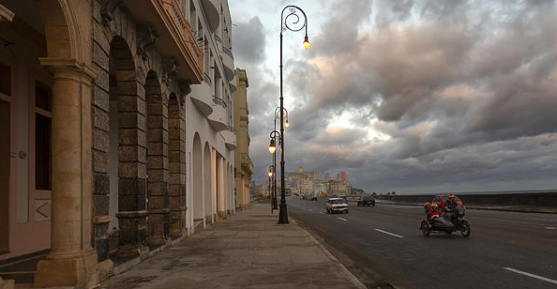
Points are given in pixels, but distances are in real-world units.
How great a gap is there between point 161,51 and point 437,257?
946 centimetres

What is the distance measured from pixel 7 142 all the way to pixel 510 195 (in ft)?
122

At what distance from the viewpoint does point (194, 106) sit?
2108cm

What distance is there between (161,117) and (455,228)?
9.87m

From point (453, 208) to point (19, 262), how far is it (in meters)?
12.4

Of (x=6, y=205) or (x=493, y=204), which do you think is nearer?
(x=6, y=205)

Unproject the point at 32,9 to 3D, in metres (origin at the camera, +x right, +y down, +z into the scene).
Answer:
(-5.01, -2.77, 10.44)

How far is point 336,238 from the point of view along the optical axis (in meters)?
17.7

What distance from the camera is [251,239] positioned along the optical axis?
1684cm

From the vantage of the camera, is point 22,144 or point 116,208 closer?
point 22,144

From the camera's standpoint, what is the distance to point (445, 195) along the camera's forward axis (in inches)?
660

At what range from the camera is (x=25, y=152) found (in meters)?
12.6

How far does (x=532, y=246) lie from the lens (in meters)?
12.5

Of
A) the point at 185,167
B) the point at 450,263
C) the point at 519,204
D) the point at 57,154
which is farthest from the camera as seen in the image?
the point at 519,204

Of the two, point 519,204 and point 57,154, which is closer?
point 57,154

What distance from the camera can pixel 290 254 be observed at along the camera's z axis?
12.5 m

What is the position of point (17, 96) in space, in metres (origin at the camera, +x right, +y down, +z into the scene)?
(-6.15, -1.16, 12.21)

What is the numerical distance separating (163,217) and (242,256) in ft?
11.4

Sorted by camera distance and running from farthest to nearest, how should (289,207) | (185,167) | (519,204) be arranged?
(289,207), (519,204), (185,167)

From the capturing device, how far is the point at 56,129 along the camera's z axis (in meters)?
8.40

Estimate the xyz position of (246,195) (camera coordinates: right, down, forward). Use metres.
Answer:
(-4.42, 7.14, 70.17)

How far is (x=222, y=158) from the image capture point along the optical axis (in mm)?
35338

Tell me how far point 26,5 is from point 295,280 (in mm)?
7495
